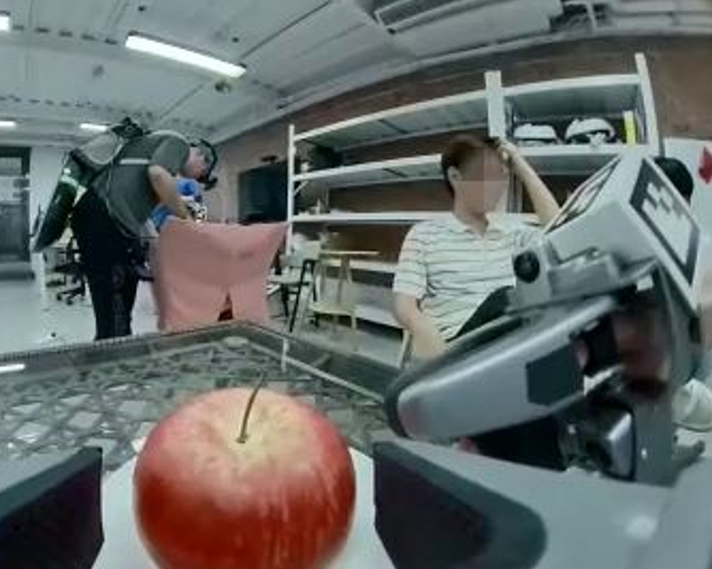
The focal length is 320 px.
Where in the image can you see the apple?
(246, 495)

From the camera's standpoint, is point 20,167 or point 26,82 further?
point 20,167

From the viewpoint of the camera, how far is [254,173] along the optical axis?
13.664ft

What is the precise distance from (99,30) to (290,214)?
2878 mm

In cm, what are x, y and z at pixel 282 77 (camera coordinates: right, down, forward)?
(-81.5, -276.7, 381.4)

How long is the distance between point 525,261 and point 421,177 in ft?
10.85

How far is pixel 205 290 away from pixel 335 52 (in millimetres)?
3343

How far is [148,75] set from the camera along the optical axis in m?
3.15

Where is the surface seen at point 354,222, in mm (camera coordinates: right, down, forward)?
(1, -656, 3474)

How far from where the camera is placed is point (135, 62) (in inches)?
100.43

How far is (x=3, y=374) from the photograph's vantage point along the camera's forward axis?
0.18m

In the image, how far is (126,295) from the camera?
3.840 ft

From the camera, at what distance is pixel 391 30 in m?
2.63

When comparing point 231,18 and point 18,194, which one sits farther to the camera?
point 18,194

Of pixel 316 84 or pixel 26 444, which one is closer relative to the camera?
pixel 26 444

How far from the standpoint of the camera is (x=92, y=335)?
194.5cm

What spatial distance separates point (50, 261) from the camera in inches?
128.07

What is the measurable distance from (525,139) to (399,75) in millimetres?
1791
